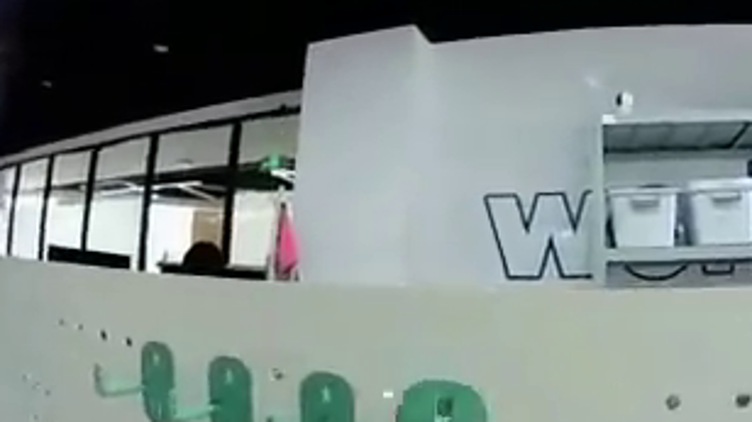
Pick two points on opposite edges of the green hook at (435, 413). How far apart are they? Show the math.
Real size ≈ 2.5 cm
Edges: (396, 413), (487, 413)
Size in pixels = 487 − 396 = 91 px
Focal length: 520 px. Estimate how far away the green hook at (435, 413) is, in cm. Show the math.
Depth = focal length × real size ÷ size in pixels = 520 × 2.5 ÷ 91 = 14.3 cm
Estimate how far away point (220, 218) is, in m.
3.994
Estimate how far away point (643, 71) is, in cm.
262.5
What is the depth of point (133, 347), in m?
0.233
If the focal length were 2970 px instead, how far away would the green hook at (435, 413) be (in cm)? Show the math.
Depth = focal length × real size ÷ size in pixels = 2970 × 2.5 ÷ 91 = 81.6 cm
